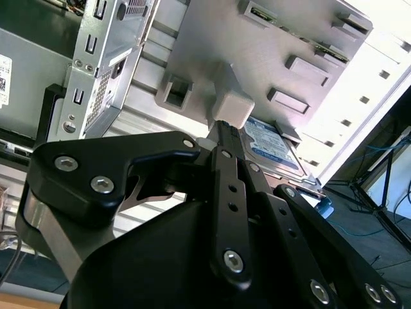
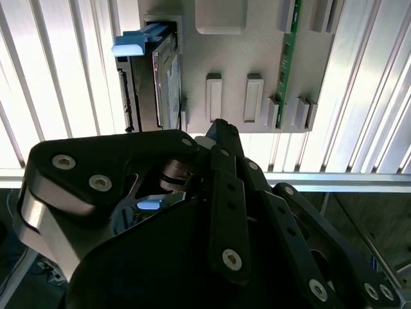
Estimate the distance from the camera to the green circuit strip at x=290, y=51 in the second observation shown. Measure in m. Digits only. 0.264
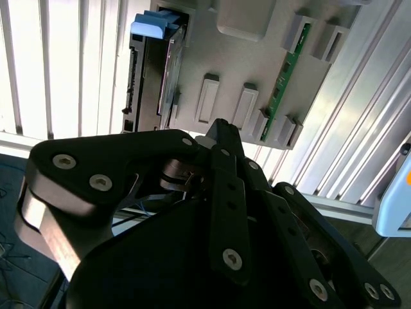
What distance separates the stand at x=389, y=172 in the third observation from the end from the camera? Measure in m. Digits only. 1.177
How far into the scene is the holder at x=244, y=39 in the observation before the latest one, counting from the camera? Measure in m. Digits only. 0.273
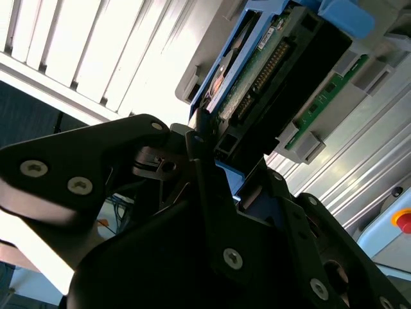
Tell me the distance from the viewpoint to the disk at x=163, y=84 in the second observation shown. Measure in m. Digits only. 0.171
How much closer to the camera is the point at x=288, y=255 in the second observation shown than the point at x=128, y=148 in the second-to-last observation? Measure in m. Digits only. 0.020
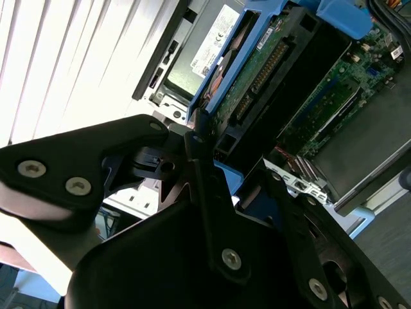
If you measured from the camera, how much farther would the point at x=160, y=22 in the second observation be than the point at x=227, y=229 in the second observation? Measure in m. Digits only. 0.157
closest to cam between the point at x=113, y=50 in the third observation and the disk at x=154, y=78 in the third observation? disk at x=154, y=78 in the third observation
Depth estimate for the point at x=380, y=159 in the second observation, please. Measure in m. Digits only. 0.368
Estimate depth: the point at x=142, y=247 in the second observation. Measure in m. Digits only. 0.067
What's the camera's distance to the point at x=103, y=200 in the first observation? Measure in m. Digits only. 0.070
